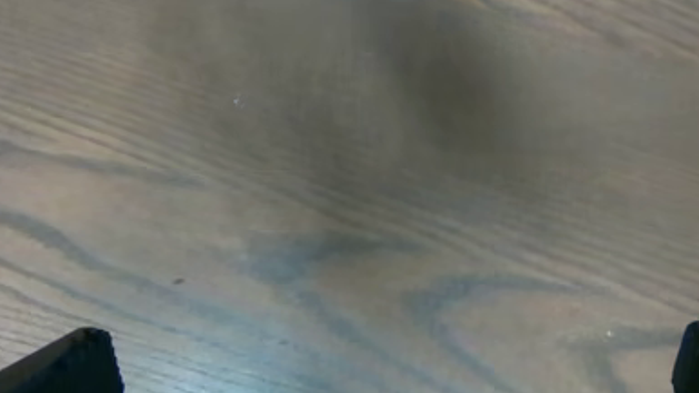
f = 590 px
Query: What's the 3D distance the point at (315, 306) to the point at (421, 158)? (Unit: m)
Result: 0.11 meters.
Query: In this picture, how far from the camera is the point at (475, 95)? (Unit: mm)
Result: 396 millimeters.
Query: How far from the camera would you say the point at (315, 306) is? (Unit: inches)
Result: 14 inches.
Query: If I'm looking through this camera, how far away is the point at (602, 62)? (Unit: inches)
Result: 16 inches.
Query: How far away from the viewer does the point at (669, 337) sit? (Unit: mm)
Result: 368 millimeters.
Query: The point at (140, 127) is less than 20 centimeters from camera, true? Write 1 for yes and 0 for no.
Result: 0
